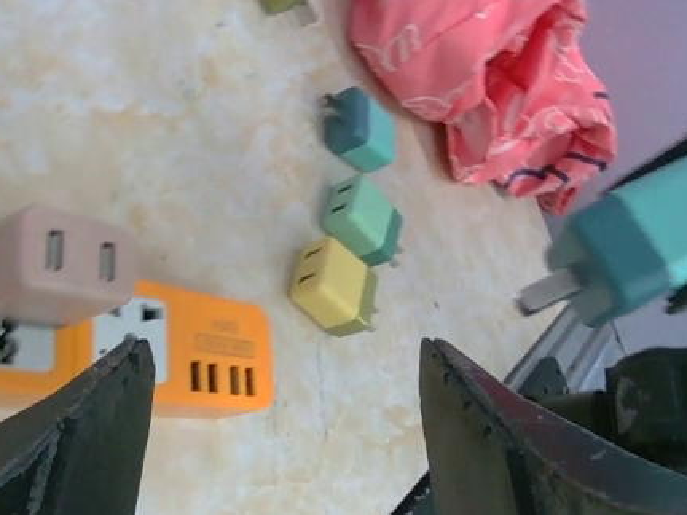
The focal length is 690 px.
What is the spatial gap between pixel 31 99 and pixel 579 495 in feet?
0.925

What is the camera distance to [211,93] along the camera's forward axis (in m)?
0.381

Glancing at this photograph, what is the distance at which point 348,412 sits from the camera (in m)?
0.400

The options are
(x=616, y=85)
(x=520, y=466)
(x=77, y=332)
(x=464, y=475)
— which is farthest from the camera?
(x=616, y=85)

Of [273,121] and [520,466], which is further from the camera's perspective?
[273,121]

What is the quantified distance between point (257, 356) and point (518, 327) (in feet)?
1.211

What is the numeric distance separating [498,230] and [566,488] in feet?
1.912

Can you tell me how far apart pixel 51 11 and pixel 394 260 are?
0.261 metres

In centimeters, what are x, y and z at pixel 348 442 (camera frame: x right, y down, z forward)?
(0.2, 10.5, 39.2)

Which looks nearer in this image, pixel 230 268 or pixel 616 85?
pixel 230 268

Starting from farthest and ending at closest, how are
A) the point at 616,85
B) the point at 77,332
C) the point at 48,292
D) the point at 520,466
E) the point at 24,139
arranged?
the point at 616,85, the point at 24,139, the point at 77,332, the point at 48,292, the point at 520,466

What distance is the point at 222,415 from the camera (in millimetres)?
309

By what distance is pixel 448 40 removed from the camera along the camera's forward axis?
0.488 metres

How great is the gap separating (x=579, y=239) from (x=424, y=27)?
13.75 inches

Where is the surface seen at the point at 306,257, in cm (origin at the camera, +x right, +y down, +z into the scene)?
(-2.2, 0.0, 39.4)

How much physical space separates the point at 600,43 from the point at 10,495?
779 mm

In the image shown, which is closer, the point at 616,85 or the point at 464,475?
the point at 464,475

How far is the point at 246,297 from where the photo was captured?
35.8cm

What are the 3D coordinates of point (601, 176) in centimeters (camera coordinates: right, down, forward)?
(27.9, -8.8, 77.6)

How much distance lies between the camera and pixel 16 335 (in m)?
0.221

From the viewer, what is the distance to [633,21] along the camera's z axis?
2.375ft

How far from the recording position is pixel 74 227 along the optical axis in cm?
19.8

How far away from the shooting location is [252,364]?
30.5 centimetres
